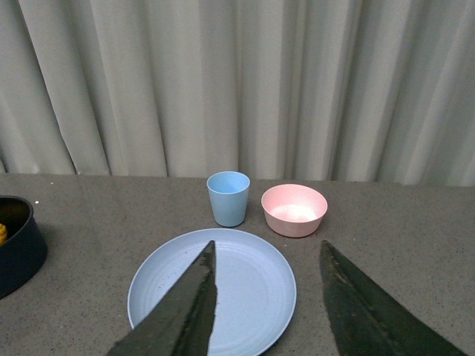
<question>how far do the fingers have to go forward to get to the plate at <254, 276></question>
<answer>approx. 22.9 centimeters</answer>
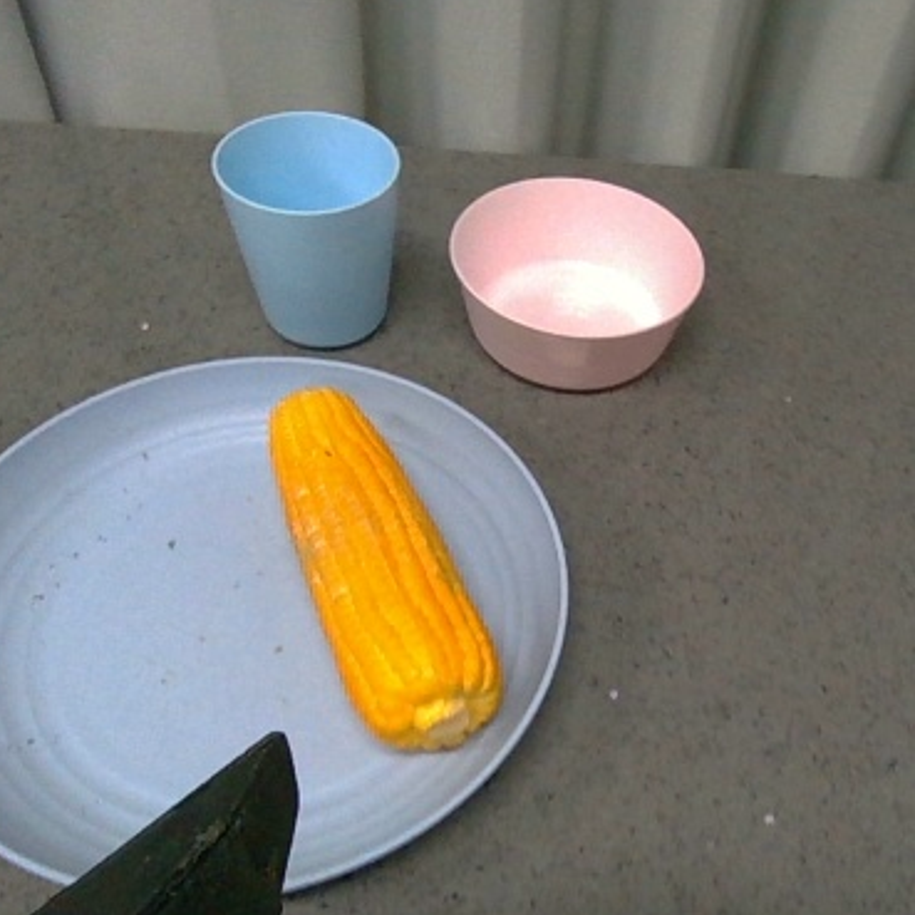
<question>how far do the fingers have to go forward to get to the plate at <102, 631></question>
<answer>approx. 21.0 centimeters</answer>
